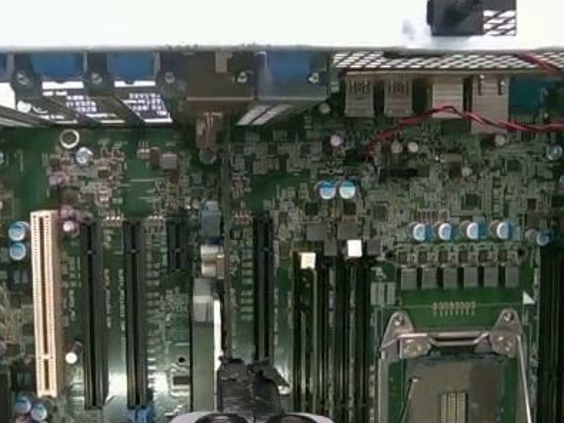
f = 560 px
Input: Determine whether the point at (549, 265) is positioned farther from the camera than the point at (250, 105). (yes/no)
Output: yes
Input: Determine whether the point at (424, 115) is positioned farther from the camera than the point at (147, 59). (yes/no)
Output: yes
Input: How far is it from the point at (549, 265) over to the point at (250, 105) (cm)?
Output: roughly 19.3 cm
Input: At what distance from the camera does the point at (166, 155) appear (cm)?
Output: roughly 26.1 cm
